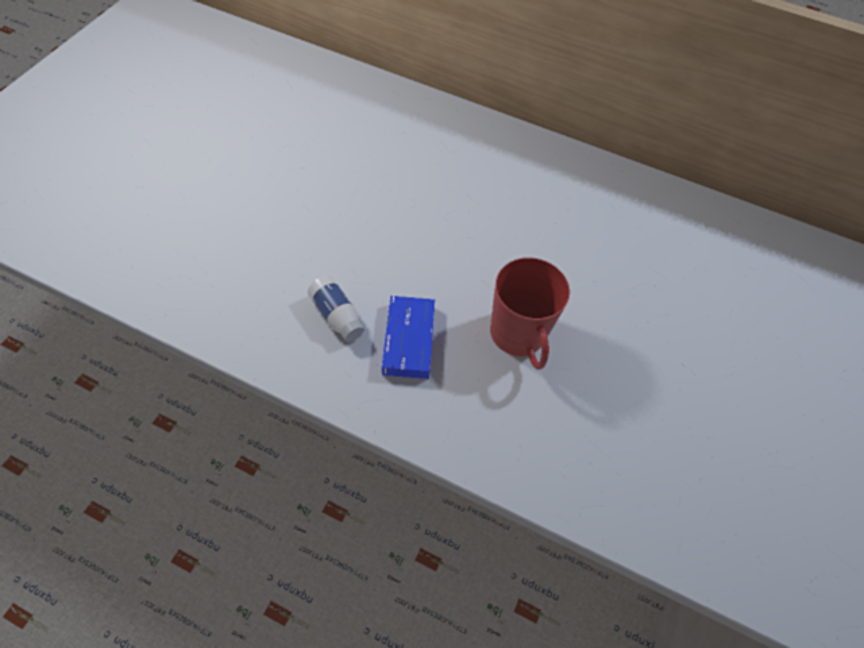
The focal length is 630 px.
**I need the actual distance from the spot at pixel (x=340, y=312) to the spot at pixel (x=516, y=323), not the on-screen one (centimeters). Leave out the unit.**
23.8

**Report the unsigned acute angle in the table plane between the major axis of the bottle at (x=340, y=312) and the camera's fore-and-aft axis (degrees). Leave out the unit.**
39

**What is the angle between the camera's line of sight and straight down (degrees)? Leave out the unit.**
31

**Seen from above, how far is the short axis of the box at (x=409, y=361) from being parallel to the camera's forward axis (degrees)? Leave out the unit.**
86

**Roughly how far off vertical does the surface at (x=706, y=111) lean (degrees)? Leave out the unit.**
0

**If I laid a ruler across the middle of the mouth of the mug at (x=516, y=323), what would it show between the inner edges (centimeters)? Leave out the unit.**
9.3

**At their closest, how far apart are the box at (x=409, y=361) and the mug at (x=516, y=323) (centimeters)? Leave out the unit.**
8.0

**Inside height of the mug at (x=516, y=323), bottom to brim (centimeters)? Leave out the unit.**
10.6

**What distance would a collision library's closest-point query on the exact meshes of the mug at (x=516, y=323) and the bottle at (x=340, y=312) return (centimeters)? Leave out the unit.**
17.6

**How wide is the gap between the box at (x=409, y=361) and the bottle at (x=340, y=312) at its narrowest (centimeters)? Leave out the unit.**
3.0

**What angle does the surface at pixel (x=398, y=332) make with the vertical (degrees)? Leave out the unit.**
90

